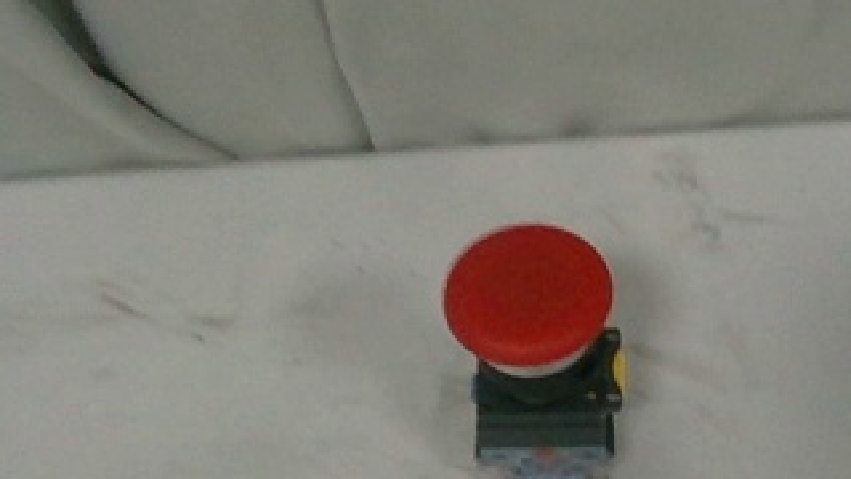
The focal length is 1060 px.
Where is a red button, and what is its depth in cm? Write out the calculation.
Location: (527, 299)
Endpoints: (445, 295), (610, 295)
Apparent size = 610 - 445 = 165 px
True size ≈ 3.7 cm
Depth = focal length × true size / apparent size = 1060 × 3.7 / 165 = 23.8 cm
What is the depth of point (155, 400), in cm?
32.2
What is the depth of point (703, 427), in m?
0.297
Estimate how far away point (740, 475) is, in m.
0.287
